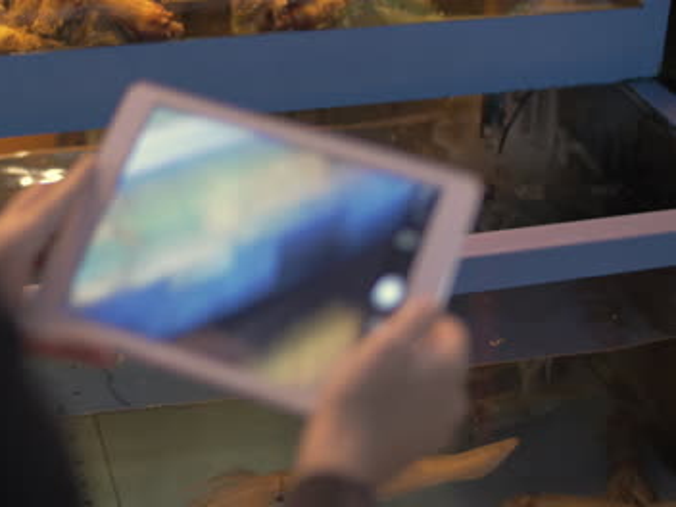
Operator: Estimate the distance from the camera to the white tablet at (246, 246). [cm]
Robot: 117.8 centimetres
